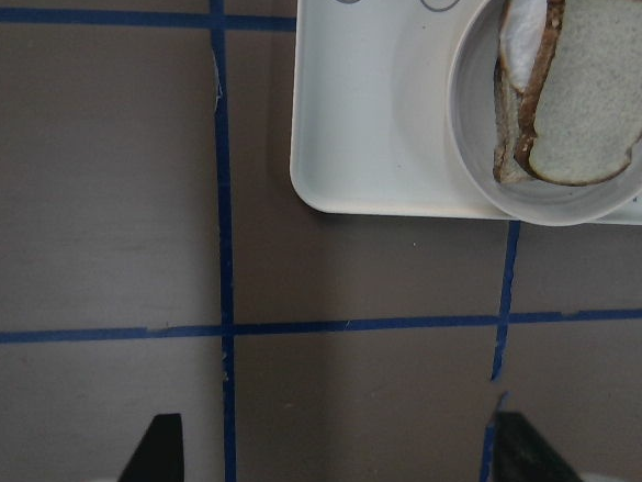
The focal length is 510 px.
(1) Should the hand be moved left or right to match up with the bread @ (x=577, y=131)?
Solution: Right.
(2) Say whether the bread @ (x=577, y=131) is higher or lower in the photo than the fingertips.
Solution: Higher.
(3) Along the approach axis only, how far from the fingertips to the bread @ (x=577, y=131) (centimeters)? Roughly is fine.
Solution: About 22 cm.
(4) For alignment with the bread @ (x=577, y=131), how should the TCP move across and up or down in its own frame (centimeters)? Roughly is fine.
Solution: Right by 19 cm, up by 11 cm.
